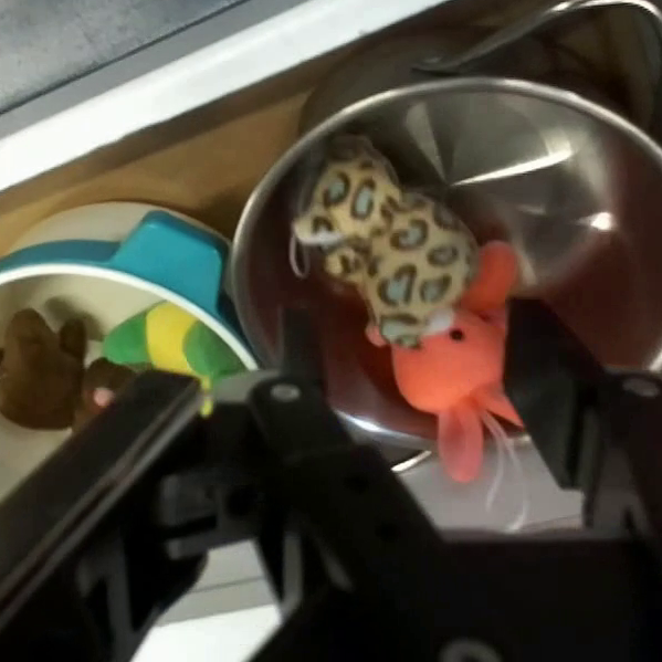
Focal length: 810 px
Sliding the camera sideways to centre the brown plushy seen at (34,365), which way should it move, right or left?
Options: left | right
left

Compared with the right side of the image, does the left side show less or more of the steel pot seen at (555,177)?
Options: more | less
less

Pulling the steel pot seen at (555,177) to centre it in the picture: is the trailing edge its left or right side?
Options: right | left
right

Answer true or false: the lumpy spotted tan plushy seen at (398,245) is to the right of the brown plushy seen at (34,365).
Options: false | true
true

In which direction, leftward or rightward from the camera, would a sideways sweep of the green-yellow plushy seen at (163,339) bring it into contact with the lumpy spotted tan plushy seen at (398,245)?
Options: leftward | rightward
rightward

